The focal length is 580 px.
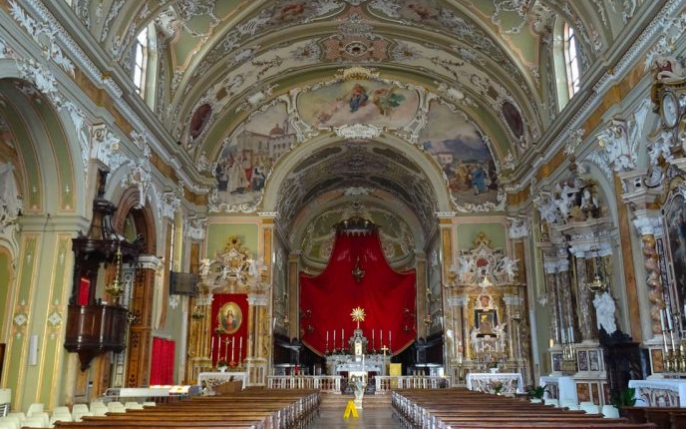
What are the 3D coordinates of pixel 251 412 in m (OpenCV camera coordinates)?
(-1.18, 2.56, 7.52)

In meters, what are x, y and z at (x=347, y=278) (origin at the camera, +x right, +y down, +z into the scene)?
(0.22, 3.18, 28.69)

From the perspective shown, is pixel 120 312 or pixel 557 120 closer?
pixel 120 312

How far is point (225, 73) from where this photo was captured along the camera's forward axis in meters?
17.8

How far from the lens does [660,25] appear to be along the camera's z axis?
32.8 ft

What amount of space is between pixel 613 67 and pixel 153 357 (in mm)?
12766

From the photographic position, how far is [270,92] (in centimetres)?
2023

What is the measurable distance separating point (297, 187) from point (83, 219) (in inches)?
527

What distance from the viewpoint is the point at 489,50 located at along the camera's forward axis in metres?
16.7

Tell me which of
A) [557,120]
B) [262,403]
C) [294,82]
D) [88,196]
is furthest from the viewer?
[294,82]

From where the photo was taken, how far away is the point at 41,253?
418 inches

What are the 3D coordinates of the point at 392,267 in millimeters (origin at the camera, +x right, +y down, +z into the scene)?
(2512, 2714, 29485)

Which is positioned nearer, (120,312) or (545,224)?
(120,312)

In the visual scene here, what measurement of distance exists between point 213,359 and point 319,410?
4474mm

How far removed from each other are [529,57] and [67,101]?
11.8 m

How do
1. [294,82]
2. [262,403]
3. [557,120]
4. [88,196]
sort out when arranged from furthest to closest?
1. [294,82]
2. [557,120]
3. [88,196]
4. [262,403]

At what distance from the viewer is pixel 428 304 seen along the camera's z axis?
25981 millimetres

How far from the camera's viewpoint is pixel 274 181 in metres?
21.0

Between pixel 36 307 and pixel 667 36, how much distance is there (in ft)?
39.0

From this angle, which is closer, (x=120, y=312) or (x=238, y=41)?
(x=120, y=312)

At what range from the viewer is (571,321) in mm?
13657

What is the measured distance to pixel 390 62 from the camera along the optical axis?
1941 centimetres

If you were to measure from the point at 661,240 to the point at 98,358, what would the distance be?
11.1 meters
